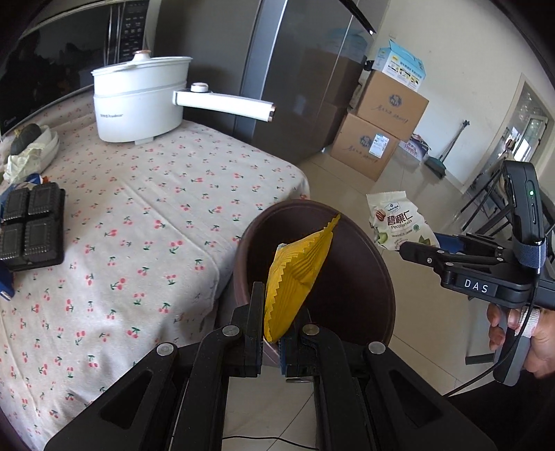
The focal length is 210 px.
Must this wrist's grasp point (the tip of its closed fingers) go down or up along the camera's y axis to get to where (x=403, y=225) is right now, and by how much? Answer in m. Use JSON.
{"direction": "up", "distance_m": 0.044}

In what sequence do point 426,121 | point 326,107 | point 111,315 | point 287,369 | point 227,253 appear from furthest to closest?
point 426,121 → point 326,107 → point 227,253 → point 111,315 → point 287,369

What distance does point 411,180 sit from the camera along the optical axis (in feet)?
4.53

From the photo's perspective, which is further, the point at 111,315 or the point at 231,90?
the point at 231,90

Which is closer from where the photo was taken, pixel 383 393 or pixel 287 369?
pixel 383 393

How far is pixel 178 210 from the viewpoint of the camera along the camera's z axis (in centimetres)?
26.0

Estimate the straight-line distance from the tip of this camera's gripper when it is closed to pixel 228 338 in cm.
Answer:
5.9

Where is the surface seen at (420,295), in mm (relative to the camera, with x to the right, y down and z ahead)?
(583, 240, 662)

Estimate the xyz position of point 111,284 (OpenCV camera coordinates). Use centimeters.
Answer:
(-16.7, 5.3, 17.2)

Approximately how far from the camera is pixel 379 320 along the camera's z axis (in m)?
0.29

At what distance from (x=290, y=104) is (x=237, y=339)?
0.69 m

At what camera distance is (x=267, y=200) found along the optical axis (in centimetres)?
31.3

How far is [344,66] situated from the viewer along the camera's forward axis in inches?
27.81

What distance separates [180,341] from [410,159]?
2.44 meters

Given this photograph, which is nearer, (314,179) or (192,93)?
(192,93)

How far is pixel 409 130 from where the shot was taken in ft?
2.87

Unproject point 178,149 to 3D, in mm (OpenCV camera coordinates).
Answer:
(-184, -168, 368)

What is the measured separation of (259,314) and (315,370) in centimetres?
3.5

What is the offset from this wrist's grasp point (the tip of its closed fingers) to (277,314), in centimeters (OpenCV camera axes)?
(0.3, -0.3, -5.1)

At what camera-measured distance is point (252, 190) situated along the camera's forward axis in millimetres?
321

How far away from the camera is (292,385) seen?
1.361ft

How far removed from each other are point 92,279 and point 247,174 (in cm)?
28.3

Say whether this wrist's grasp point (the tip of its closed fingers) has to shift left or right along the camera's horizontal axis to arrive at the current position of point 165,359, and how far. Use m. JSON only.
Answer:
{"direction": "left", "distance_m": 0.037}

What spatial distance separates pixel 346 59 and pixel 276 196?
87.9cm

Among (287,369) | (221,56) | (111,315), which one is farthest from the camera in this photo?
(221,56)

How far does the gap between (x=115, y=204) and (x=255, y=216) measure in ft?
0.68

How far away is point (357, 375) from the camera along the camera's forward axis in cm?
6.4
